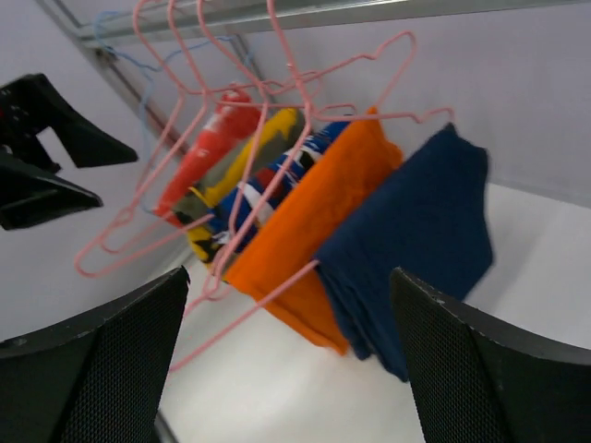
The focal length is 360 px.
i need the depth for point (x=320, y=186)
42 cm.
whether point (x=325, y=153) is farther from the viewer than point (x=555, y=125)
No.
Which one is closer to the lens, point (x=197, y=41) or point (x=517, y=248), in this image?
Point (x=517, y=248).
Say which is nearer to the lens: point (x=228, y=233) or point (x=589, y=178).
Point (x=228, y=233).
